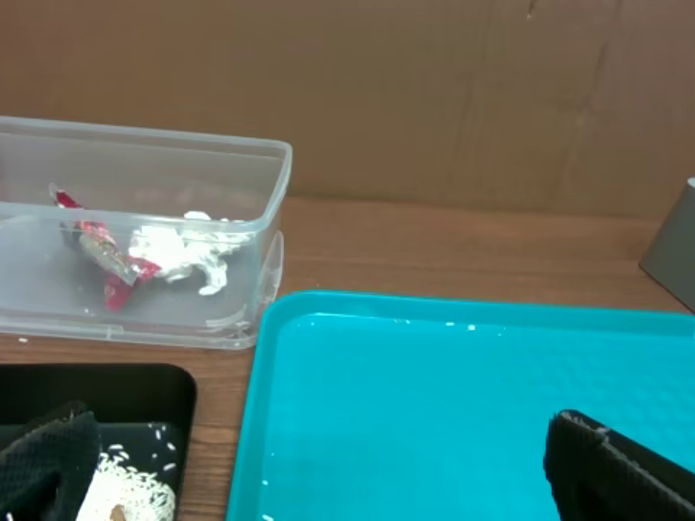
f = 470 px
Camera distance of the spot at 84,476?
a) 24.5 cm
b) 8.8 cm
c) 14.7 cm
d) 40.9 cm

b

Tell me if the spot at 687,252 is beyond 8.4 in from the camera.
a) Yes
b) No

a

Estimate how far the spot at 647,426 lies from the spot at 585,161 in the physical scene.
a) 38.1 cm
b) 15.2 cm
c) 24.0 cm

a

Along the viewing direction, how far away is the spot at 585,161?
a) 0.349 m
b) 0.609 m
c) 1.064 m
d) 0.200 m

b

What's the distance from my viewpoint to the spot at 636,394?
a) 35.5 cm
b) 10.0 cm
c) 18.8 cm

a

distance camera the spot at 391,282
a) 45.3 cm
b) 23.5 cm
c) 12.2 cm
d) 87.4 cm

a

